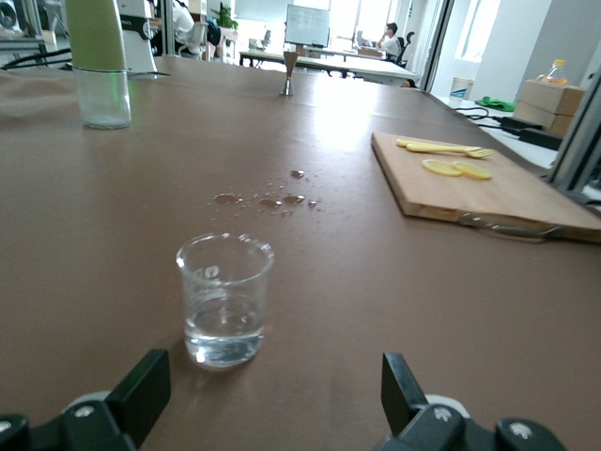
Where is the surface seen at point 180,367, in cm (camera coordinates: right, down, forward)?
(-6.6, 7.6, 19.6)

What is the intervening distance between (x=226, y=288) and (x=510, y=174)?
51.7 cm

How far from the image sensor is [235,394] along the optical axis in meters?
0.186

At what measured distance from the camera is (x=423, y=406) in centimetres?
10.8

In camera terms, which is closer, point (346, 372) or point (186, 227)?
point (346, 372)

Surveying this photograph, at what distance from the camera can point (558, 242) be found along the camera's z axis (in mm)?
400

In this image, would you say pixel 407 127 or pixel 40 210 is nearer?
pixel 40 210

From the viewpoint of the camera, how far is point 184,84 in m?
1.010

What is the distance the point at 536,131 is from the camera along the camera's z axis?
92.4cm

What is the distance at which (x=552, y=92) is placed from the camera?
1.002 meters

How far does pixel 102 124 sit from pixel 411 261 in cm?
49.9

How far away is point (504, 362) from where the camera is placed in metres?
0.229

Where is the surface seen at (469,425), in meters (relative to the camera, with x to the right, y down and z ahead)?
(0.045, 0.053, 0.097)

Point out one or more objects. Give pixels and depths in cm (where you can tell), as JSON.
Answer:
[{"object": "green bottle", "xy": [97, 61], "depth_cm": 51.5}, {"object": "wooden cutting board", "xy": [507, 201], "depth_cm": 44.4}, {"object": "small clear glass", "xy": [223, 299]}]

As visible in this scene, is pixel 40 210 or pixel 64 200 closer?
pixel 40 210

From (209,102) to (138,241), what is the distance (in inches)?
24.32

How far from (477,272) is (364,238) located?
0.105 meters

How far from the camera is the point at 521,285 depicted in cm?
31.4
